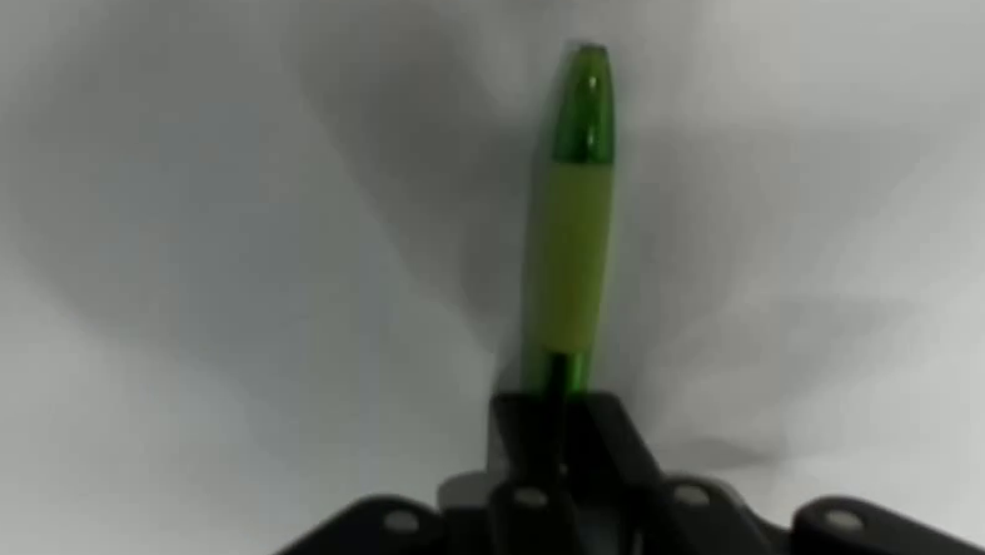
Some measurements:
Okay, and how long is the green pen seen at (571, 219)?
57 mm

What's the green pen seen at (571, 219)'s width?
12 mm

Estimate the camera's range to the green pen seen at (571, 219).
146 mm

